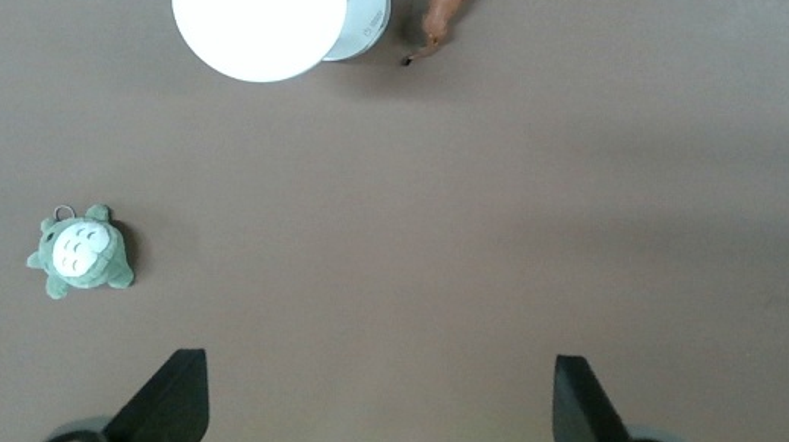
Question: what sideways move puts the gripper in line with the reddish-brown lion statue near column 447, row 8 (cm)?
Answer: 3.7 centimeters right

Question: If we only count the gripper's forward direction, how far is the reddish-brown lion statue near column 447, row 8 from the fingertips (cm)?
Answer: 40.4 centimeters

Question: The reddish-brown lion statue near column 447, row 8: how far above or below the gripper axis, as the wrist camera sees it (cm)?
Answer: 17.5 centimeters up

